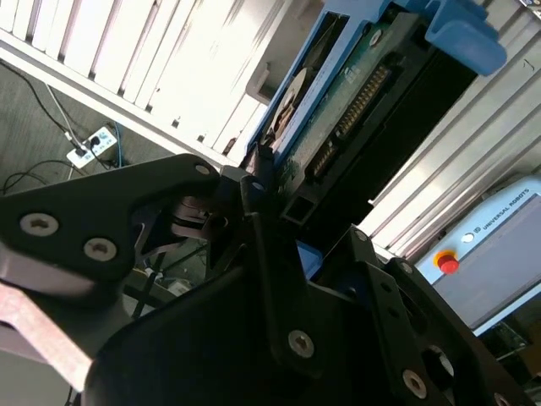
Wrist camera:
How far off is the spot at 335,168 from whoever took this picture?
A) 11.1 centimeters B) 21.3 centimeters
A
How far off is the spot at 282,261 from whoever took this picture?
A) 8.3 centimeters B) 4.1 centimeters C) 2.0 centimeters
A
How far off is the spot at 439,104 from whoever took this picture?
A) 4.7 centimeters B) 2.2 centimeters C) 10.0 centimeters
C
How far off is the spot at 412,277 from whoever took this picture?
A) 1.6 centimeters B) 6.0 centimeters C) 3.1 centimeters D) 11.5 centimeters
D
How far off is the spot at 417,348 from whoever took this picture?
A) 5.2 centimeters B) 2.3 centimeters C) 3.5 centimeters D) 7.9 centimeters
D
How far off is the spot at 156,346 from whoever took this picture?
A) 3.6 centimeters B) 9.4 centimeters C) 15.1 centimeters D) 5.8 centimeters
D
